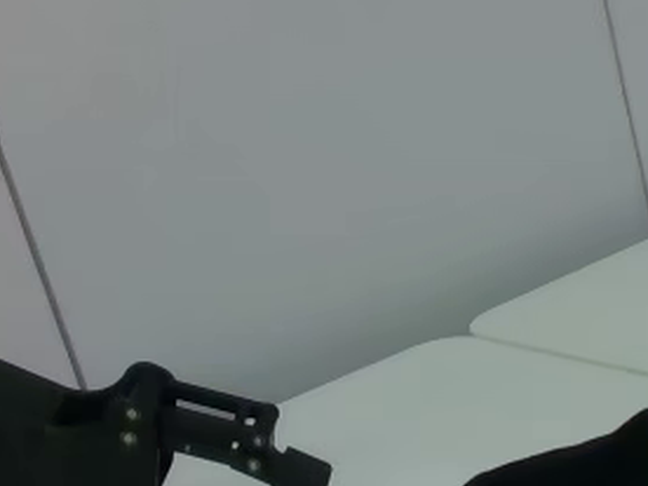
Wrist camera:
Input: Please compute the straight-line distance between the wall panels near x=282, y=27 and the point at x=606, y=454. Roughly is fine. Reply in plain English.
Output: distance from the wall panels near x=282, y=27 to the point at x=606, y=454 is roughly 381 mm
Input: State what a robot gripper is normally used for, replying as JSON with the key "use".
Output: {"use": "grasping and moving objects"}
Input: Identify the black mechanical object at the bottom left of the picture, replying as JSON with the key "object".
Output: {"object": "part of a robot gripper"}
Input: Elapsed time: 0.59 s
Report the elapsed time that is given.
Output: The elapsed time is 0.59 s.
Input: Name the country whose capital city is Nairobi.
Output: Nairobi is the capital of Kenya.
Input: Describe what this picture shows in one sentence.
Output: Part of a black robotic gripper is seen in front of a plain grey wall with thin seams and pale white surfaces with rounded corners.
